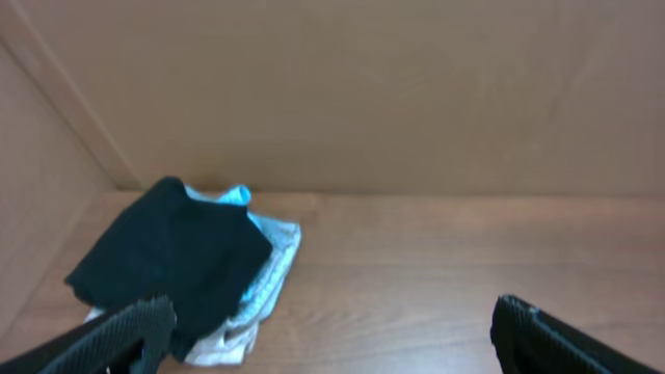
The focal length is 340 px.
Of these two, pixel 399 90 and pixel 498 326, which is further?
pixel 399 90

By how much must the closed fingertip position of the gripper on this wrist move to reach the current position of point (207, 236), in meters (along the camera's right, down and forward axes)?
(-0.176, 0.033, 0.369)

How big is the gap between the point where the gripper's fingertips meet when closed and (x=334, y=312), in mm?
497

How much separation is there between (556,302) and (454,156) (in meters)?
0.299

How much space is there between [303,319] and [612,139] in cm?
61.3

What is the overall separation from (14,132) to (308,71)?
0.505 metres

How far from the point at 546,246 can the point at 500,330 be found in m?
0.640

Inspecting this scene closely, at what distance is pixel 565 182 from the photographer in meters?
0.667

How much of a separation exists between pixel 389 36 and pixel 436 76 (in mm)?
98

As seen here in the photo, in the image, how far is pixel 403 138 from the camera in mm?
606

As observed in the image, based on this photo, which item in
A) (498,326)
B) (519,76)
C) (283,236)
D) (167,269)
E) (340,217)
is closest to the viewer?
(498,326)

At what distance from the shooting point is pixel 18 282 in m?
0.580

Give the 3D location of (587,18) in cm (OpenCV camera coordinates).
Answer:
(32.8, -22.1, 43.4)

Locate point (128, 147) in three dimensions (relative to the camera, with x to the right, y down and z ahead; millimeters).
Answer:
(-416, -82, 671)

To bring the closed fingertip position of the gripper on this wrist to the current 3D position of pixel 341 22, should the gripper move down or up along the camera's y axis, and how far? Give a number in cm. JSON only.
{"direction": "up", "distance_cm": 25.9}

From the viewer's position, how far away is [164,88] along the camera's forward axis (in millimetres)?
560

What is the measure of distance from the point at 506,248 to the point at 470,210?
101mm

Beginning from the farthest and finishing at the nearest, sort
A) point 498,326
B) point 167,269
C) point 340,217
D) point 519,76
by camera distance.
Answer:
point 340,217 > point 519,76 > point 167,269 > point 498,326

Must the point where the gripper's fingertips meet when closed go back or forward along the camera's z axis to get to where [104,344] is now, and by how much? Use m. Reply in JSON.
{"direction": "back", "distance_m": 0.027}

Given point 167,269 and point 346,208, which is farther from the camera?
point 346,208

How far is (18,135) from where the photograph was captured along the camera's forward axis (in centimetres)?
56.5

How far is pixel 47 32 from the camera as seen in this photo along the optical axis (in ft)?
1.644

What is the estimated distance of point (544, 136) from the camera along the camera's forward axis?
0.583 meters

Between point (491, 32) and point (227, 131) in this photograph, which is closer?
point (491, 32)

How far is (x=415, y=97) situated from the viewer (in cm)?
53.9

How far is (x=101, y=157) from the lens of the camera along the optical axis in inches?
27.67

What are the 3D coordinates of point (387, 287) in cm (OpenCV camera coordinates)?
(8.9, 17.2, 58.6)
